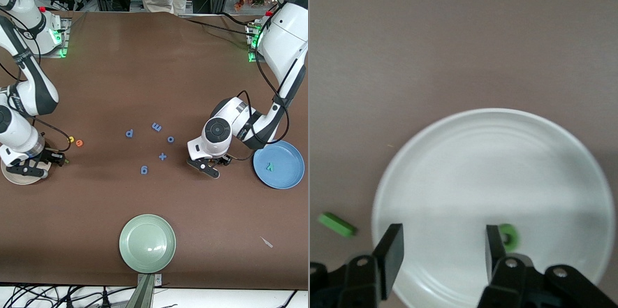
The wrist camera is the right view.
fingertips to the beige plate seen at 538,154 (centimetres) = 11
